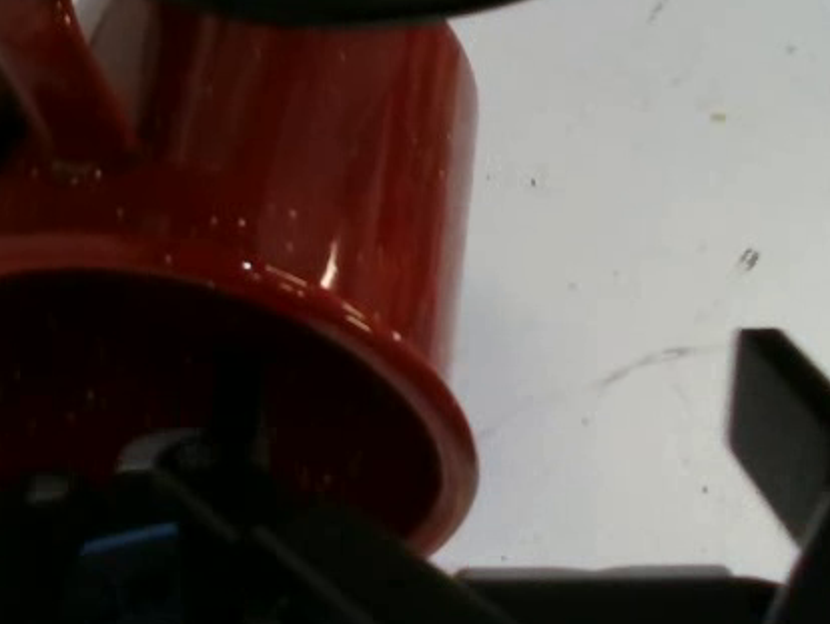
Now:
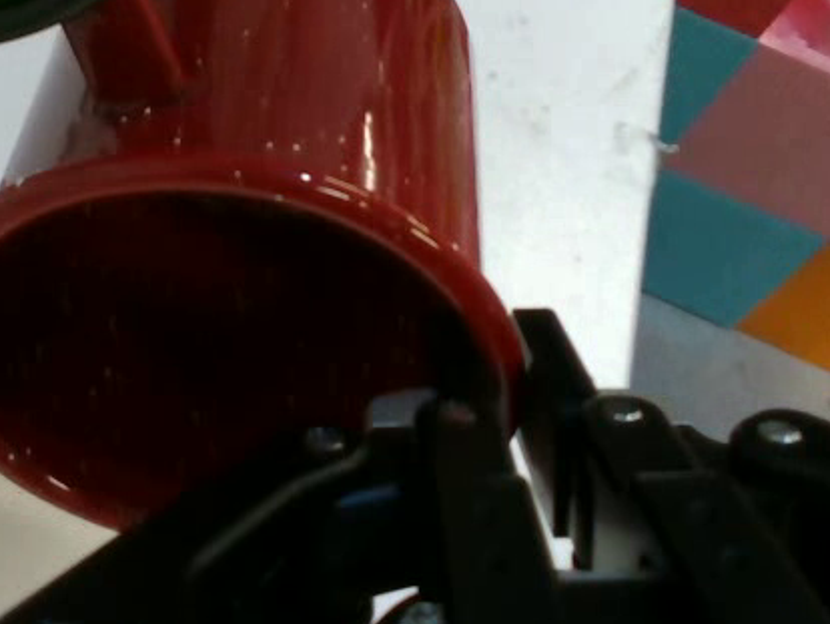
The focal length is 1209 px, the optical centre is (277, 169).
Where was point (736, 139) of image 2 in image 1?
out of view
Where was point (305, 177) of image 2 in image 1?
moved
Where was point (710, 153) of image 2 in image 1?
out of view
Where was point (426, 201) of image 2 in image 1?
moved
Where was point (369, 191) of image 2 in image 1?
moved
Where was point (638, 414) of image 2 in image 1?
on the gripper
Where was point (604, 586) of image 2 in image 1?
on the gripper
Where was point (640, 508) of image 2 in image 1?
on the gripper
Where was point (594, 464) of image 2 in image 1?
on the gripper
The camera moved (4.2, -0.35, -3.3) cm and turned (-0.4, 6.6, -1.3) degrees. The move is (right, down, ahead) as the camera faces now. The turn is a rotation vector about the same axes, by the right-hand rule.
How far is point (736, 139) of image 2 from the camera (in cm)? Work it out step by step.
Same point in image 1: out of view, so can't triangulate
Depth by eye ≈ 98.3 cm
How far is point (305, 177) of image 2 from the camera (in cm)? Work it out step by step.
Same point in image 1: it moved, so can't triangulate
Depth by eye ≈ 14.9 cm
